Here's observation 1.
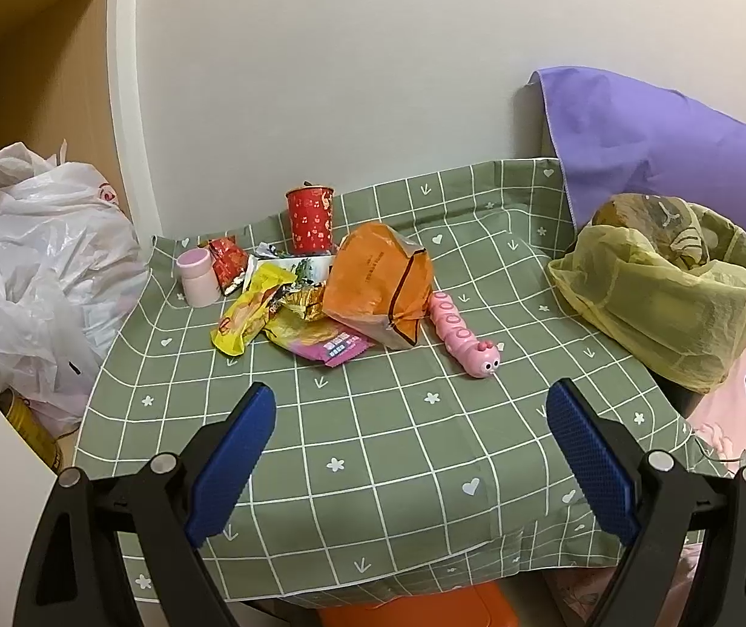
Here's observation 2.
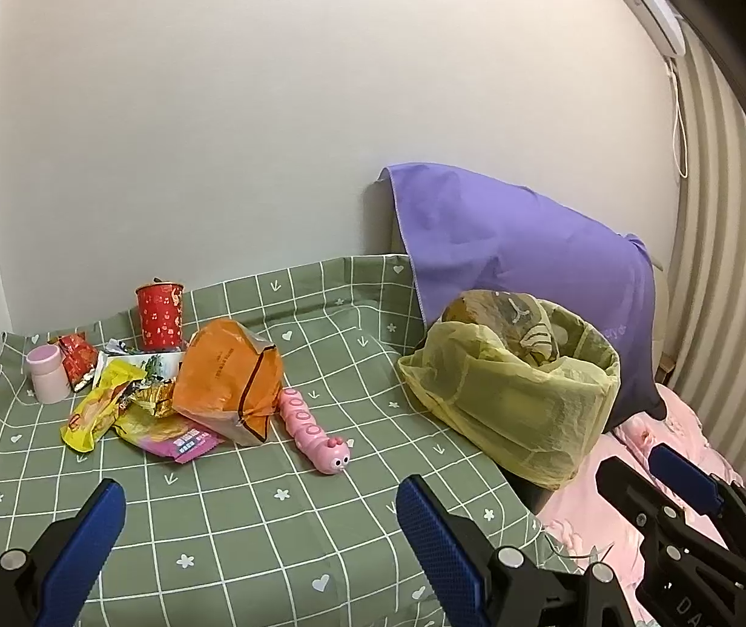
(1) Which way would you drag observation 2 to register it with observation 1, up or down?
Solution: Up.
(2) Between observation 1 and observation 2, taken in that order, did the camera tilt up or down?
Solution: Up.
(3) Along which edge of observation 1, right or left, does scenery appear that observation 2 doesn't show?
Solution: Left.
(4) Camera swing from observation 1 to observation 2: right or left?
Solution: Right.
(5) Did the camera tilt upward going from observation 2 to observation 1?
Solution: No.
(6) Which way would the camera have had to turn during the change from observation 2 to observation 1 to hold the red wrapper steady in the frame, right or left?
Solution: Right.
